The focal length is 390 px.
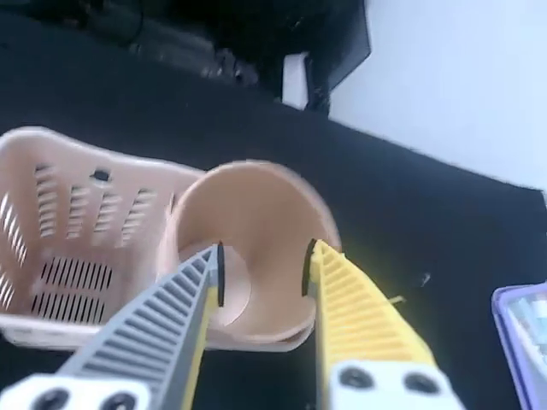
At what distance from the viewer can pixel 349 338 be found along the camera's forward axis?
91mm

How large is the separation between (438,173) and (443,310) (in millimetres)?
215

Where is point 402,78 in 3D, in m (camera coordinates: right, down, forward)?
(0.373, -0.327, 1.049)

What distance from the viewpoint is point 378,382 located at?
2.94 inches

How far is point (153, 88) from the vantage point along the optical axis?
445 mm

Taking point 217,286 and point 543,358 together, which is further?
point 543,358

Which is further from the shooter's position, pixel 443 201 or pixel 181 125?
pixel 443 201

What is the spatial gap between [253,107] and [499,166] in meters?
0.605

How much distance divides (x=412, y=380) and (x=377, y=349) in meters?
0.011

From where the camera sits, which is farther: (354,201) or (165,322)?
(354,201)

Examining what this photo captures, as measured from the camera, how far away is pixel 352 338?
91mm

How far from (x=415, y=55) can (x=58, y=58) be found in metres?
0.889

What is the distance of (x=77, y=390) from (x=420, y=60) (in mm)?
1099

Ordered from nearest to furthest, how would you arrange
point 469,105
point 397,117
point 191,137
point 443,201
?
point 191,137, point 443,201, point 469,105, point 397,117

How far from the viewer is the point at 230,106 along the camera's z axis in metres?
0.482

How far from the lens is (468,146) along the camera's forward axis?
0.878m

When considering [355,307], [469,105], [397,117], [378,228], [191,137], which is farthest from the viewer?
[397,117]

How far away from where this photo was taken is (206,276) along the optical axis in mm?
111

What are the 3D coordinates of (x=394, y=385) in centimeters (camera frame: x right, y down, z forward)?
(2.5, 3.5, 7.4)

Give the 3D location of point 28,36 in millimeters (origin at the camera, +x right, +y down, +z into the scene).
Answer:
(-242, -168, 400)

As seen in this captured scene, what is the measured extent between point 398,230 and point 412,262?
0.045 meters

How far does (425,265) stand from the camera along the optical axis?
20.40 inches

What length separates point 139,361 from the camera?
81 mm
